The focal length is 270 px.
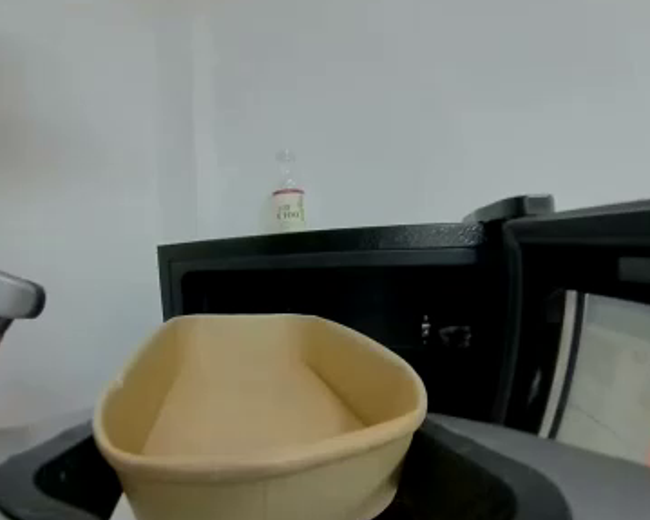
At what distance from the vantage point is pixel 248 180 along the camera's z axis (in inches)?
25.83

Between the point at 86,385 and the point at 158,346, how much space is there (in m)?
0.55

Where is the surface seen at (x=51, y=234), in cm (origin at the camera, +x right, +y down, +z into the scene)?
(-53.4, -6.5, 38.0)

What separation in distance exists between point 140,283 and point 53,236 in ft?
0.81

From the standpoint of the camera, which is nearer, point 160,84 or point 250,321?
point 250,321

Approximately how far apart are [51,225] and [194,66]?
1.826 feet

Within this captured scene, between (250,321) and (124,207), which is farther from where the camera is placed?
(124,207)

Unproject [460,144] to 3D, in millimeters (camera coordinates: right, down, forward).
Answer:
(278, -233, 530)

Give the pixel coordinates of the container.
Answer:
(265,419)

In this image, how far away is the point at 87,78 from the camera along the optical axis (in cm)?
44.1

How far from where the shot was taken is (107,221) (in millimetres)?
510

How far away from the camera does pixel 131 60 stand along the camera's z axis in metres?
0.56

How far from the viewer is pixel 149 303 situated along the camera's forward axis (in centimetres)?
61.1

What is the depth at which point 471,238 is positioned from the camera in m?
0.22

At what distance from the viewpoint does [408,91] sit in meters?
0.55

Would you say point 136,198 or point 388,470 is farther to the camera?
point 136,198

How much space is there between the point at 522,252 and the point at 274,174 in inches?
22.32

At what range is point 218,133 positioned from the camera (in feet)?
2.19
